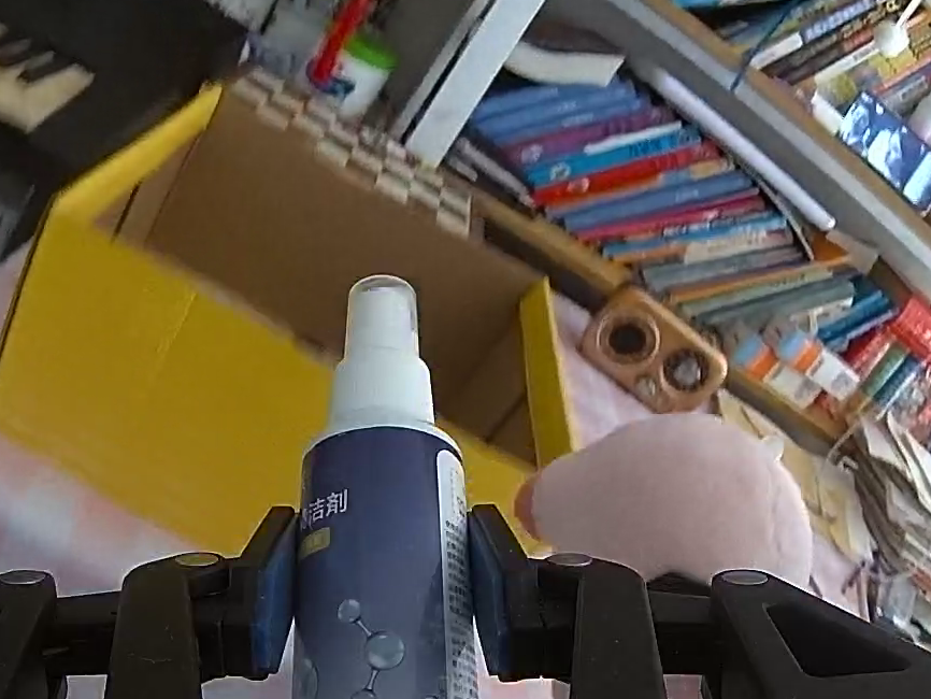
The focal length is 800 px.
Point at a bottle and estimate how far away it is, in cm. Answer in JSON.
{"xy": [385, 653], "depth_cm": 11.5}
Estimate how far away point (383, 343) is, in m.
0.165
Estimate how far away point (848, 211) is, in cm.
95.6
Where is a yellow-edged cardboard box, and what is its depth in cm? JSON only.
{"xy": [175, 328], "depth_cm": 29.1}
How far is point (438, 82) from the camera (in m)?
0.819
